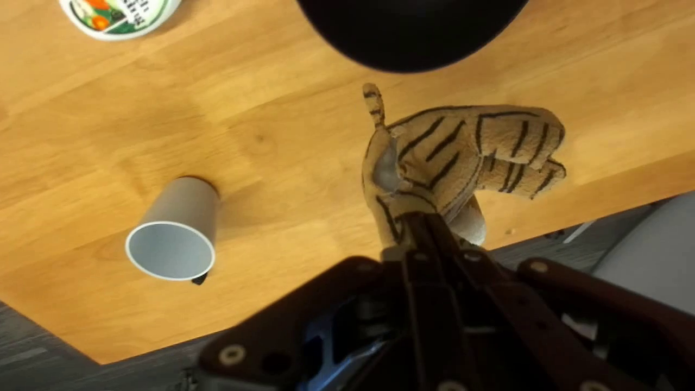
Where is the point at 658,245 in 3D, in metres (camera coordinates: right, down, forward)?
(0.668, 0.104, 0.862)

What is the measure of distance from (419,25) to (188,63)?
7.78 inches

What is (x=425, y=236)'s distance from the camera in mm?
144

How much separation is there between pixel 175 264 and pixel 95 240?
14.1 centimetres

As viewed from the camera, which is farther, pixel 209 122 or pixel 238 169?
pixel 238 169

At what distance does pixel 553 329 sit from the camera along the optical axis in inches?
3.42

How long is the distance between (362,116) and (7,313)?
7.063 ft

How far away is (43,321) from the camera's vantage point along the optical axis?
0.559m

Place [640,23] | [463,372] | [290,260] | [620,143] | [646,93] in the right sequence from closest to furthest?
[463,372], [640,23], [646,93], [620,143], [290,260]

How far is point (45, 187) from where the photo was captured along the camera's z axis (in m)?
0.416

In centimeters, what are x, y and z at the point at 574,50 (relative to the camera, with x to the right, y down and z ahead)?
(20.2, -13.2, 35.8)

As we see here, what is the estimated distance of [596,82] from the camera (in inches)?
14.95

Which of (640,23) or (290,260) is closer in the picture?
(640,23)

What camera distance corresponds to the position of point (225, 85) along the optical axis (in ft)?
1.176

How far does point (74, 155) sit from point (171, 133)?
0.102 metres

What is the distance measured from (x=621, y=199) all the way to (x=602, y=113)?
0.133 meters

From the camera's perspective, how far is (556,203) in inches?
18.62

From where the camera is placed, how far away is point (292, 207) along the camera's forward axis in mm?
454

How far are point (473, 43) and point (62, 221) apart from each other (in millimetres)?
462

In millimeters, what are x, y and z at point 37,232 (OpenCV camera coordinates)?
(-356, 41, 455)

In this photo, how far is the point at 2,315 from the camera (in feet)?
5.852

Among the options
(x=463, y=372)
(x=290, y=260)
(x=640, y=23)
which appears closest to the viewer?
(x=463, y=372)

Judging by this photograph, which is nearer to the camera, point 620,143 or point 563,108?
point 563,108
